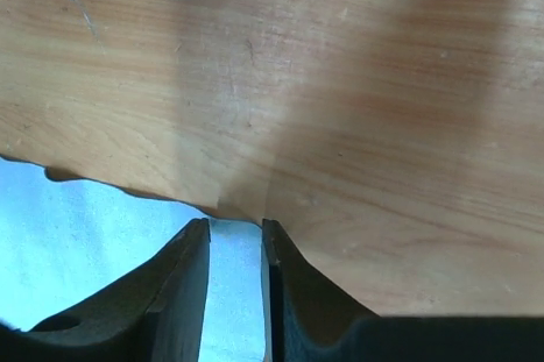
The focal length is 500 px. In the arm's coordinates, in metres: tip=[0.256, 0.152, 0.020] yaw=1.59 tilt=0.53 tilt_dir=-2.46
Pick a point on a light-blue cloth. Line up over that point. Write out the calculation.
Light-blue cloth: at (54, 238)
Spot straight below the gripper: (240, 222)
Gap right in the image ≈ -0.076 m
Gap up in the image ≈ -0.025 m
Image right, in the arm's axes = (cos(yaw), sin(yaw)) = (cos(1.59), sin(1.59)) = (-0.019, 1.000)
Image up, in the arm's axes = (-sin(yaw), cos(yaw)) = (-1.000, -0.019)
Move = gap right × image right + gap up × image up = -0.076 × (-0.019, 1.000) + (-0.025) × (-1.000, -0.019) = (0.026, -0.076) m
Target = tip + move = (0.256, 0.152) + (0.026, -0.076) = (0.282, 0.076) m
Distance to move = √(0.026² + (-0.076)²) = 0.080 m
Lined up before the move (within 0.02 m)? 0.080 ≥ 0.02, so no
